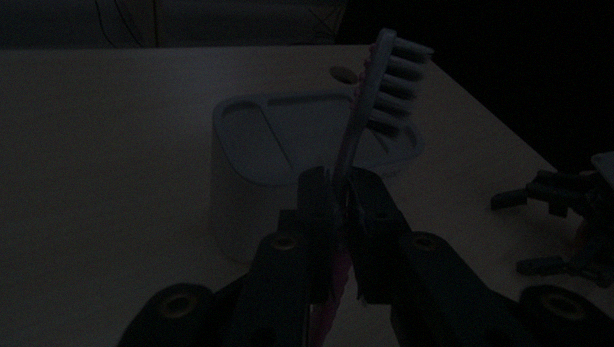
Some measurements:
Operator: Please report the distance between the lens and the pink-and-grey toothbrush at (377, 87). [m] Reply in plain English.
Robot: From the viewpoint of this photo, the pink-and-grey toothbrush at (377, 87) is 0.092m away.
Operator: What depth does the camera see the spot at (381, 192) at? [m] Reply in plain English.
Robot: Measured from the camera, the spot at (381, 192) is 0.091m away.
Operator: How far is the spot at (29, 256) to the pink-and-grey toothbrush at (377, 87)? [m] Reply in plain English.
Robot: distance from the spot at (29, 256) to the pink-and-grey toothbrush at (377, 87) is roughly 0.260m
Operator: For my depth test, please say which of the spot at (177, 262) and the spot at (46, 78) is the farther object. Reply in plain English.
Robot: Seen from the camera, of the spot at (177, 262) and the spot at (46, 78) the further one is the spot at (46, 78).
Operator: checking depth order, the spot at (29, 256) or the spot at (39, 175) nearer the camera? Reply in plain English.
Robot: Of the spot at (29, 256) and the spot at (39, 175), the lower depth value goes to the spot at (29, 256).
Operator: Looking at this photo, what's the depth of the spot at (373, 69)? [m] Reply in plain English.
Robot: Seen from the camera, the spot at (373, 69) lies at a depth of 0.092m.
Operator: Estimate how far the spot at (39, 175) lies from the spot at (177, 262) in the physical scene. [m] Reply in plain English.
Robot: Measured in 3D, the distance from the spot at (177, 262) to the spot at (39, 175) is 0.137m.
